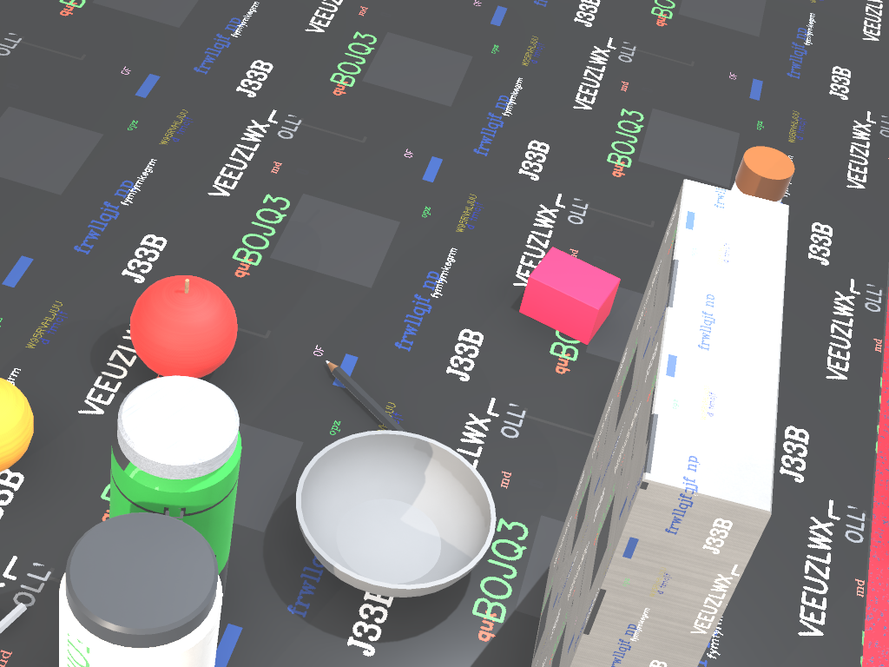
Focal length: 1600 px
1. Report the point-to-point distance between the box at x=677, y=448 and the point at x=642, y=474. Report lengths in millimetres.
21 mm.
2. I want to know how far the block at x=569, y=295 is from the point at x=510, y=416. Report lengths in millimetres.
101 mm.
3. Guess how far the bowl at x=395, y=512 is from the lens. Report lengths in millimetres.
983 mm.
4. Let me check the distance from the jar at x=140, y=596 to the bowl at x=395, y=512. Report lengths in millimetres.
251 mm.
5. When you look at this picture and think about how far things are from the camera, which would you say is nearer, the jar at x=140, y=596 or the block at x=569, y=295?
The jar.
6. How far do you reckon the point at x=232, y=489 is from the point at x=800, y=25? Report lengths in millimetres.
857 mm.
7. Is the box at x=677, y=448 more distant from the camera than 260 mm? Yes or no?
Yes.
